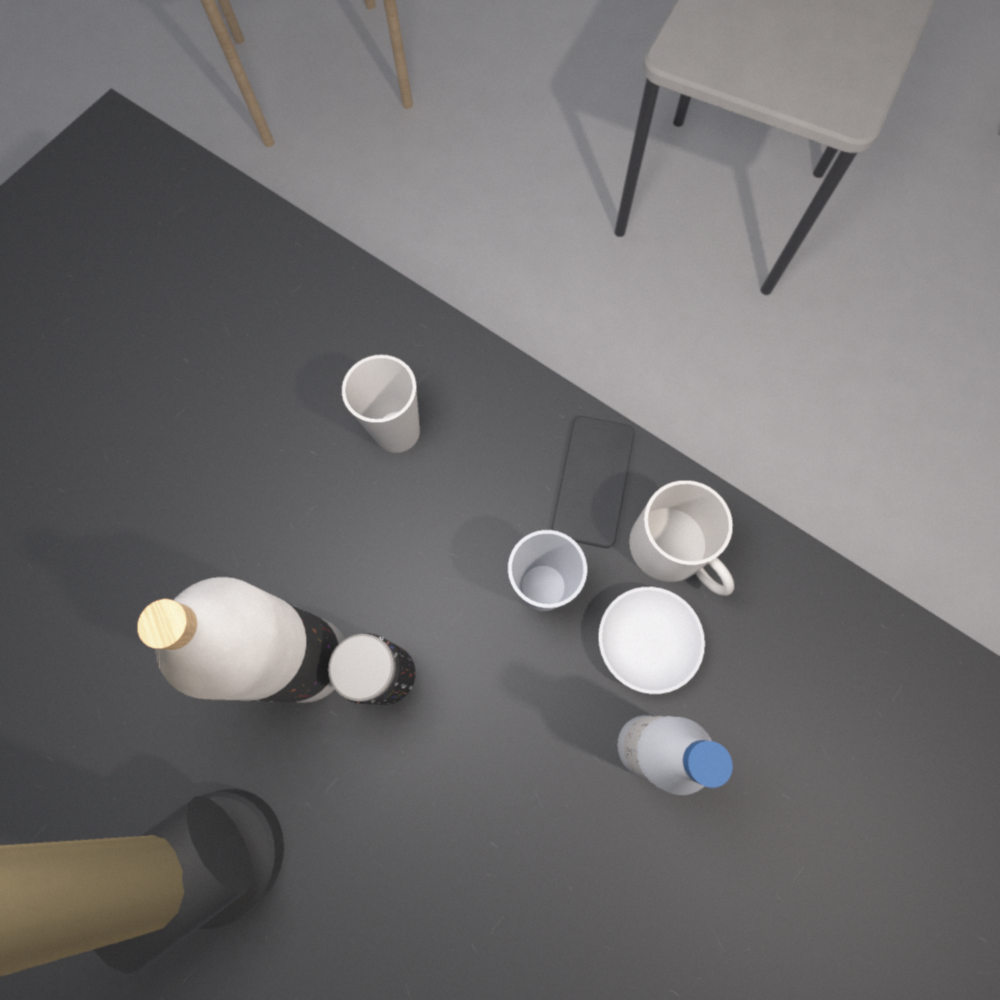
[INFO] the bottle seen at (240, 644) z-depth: 470mm.
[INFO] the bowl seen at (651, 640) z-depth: 714mm.
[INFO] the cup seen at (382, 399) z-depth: 766mm.
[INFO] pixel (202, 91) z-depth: 1838mm.
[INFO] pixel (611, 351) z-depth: 1580mm.
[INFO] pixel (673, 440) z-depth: 1511mm.
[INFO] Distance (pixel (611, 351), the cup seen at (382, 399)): 933mm.
